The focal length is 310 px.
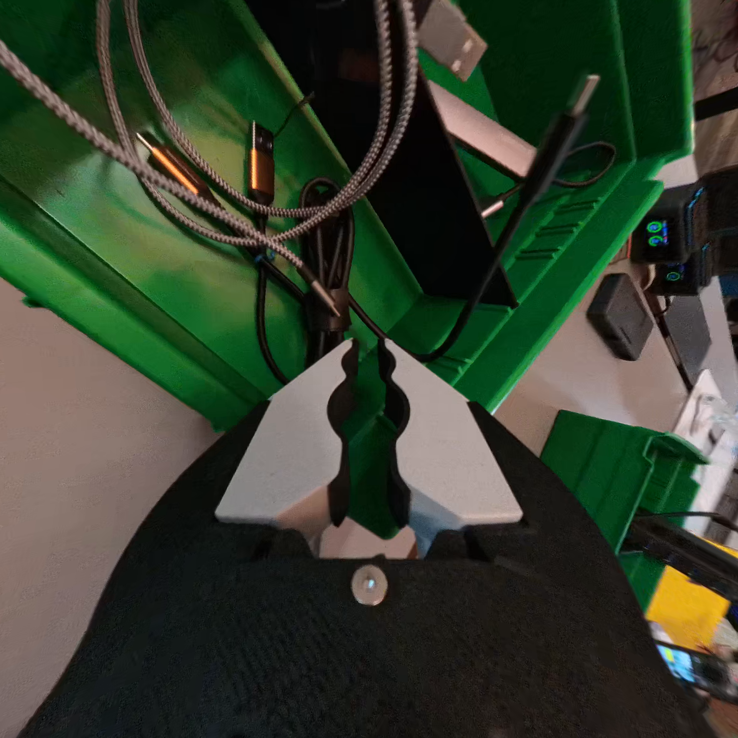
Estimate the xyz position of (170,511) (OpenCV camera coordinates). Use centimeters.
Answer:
(-4.1, 3.0, 6.4)

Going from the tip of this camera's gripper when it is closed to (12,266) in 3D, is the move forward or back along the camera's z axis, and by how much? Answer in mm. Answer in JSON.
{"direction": "back", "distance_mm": 58}

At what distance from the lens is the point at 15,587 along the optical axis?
0.504ft

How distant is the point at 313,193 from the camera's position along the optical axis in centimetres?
16.7

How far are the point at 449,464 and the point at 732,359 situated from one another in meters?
1.042

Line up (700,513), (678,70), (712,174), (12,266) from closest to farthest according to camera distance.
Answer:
(12,266) → (678,70) → (712,174) → (700,513)

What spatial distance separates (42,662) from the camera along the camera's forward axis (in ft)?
0.545

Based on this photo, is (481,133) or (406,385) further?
(481,133)

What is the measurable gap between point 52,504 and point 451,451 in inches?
7.83

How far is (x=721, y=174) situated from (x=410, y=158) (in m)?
0.397

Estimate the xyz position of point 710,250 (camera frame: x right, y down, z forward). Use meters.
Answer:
(0.408, -0.141, 0.370)

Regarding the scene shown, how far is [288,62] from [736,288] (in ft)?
11.385

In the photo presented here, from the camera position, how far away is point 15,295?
0.132 meters

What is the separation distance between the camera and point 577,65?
184 millimetres

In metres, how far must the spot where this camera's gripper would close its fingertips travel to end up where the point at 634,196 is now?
0.180

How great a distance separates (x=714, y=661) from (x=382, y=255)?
0.784 metres

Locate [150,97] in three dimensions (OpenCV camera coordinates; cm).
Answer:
(-9.6, -11.9, 13.5)

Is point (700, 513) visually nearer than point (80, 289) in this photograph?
No

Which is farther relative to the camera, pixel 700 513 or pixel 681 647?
pixel 681 647

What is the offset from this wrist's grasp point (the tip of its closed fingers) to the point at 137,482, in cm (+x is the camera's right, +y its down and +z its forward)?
(-12.7, 7.7, 1.8)

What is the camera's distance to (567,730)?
0.121 feet

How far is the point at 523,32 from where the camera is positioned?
0.617ft

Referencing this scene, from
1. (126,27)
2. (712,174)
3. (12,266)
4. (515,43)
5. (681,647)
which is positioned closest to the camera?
(12,266)

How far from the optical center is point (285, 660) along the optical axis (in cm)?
4.2

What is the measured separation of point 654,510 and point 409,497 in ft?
1.770

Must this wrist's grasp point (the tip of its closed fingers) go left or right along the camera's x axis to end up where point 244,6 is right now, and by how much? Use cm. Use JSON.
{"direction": "left", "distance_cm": 5.8}

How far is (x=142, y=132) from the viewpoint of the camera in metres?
0.135
